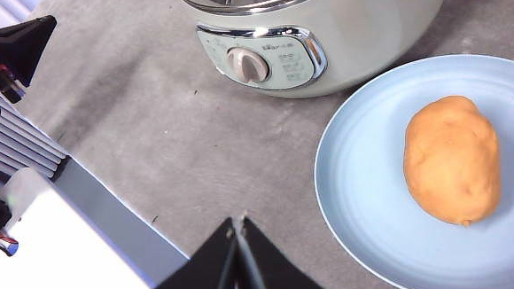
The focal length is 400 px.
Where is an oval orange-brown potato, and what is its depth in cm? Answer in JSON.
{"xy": [452, 153], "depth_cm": 26.6}
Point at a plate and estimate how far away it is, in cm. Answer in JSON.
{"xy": [432, 258], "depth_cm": 29.3}
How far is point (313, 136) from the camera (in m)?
0.384
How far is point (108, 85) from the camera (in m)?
0.550
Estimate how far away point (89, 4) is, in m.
0.670
